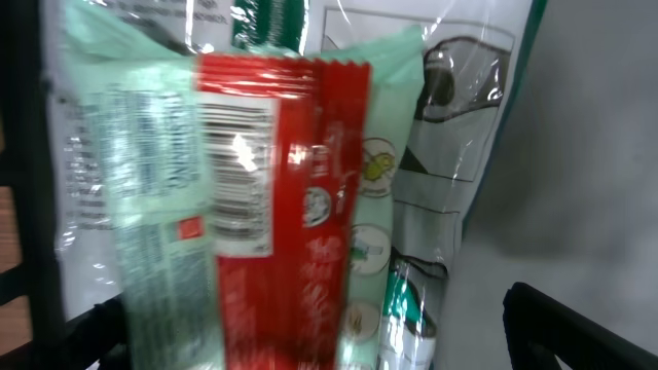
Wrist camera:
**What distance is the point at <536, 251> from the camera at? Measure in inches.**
4.4 in

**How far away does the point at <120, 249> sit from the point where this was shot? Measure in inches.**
3.0 in

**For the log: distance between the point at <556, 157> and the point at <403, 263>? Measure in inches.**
2.3 in

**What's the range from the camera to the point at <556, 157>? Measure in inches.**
4.1 in

